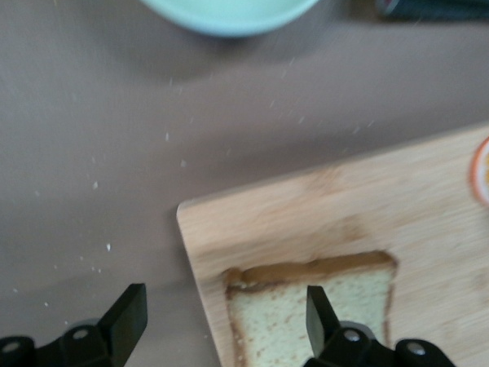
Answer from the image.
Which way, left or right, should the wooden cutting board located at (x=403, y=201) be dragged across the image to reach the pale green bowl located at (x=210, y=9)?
left
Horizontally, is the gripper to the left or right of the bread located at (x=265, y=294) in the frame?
left
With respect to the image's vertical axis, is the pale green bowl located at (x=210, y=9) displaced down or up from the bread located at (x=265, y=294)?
up
